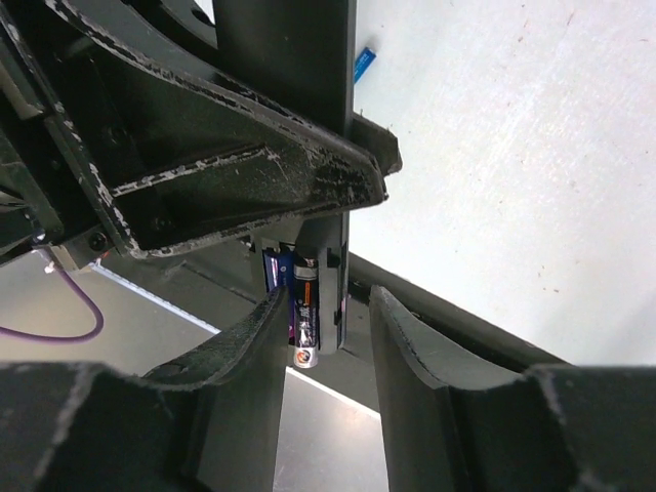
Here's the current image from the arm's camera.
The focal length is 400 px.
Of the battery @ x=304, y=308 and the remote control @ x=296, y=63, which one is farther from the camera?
The battery

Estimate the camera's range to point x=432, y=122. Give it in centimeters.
29.6 centimeters

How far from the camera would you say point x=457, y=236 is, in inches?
13.0 inches

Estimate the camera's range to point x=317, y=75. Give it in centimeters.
11.0 centimeters

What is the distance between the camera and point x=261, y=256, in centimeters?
15.0 centimeters

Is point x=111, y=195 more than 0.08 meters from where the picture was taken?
Yes

